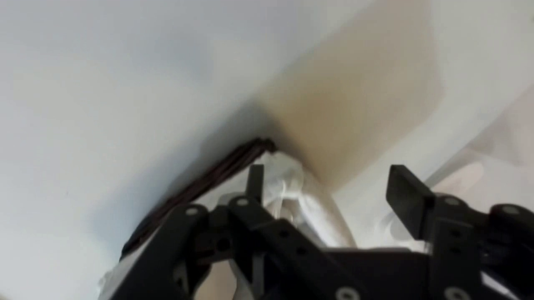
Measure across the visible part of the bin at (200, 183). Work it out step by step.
Real size ≈ 15.2 cm
Edge pixels: (129, 238), (269, 139)
Size in pixels = sqrt((269 - 129)^2 + (238 - 139)^2) = 171 px
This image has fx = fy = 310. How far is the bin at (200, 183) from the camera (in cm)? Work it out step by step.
Depth = focal length * real size / size in pixels = 310 * 15.2 / 171 = 27.6 cm
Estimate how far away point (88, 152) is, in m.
0.24
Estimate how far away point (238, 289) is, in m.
0.31
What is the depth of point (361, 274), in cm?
8.7
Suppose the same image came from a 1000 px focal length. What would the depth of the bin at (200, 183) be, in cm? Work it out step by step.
Depth = focal length * real size / size in pixels = 1000 * 15.2 / 171 = 88.9 cm
